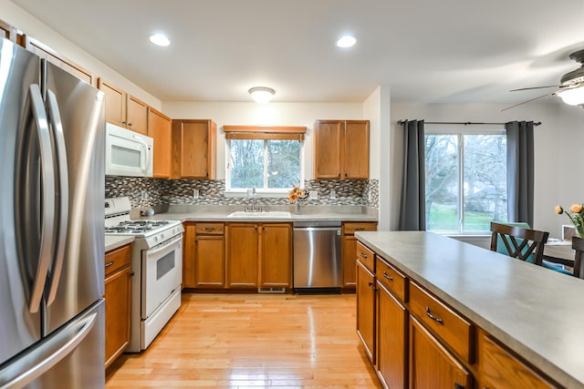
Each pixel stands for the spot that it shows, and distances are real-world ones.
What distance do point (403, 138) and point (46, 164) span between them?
3776 millimetres

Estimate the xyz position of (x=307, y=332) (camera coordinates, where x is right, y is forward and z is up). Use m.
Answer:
(0.13, 2.34, -1.23)

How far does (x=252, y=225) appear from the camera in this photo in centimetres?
316

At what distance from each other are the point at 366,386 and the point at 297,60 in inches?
106

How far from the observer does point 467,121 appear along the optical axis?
3.84 m

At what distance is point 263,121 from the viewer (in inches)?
148

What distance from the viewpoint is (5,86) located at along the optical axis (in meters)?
0.83

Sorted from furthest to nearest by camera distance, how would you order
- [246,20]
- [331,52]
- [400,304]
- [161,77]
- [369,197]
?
[369,197] → [161,77] → [331,52] → [246,20] → [400,304]

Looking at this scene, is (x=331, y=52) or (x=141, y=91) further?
(x=141, y=91)

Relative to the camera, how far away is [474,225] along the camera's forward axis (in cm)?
390

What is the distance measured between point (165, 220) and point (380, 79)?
2.82 metres

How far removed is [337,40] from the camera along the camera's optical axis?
2.16 meters

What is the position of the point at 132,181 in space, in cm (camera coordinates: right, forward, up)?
(-188, 309, 15)

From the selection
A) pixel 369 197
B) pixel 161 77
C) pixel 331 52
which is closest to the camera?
pixel 331 52

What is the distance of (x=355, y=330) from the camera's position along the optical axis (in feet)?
7.84

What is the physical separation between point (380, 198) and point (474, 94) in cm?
191

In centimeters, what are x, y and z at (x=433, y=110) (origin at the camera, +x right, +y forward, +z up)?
(208, 385, 123)

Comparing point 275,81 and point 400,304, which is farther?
point 275,81

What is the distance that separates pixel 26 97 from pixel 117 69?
2269 millimetres

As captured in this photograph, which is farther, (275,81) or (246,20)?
(275,81)

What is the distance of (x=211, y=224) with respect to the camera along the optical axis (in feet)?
10.3

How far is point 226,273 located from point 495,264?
2.64 metres

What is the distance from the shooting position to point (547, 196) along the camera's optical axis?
382 cm
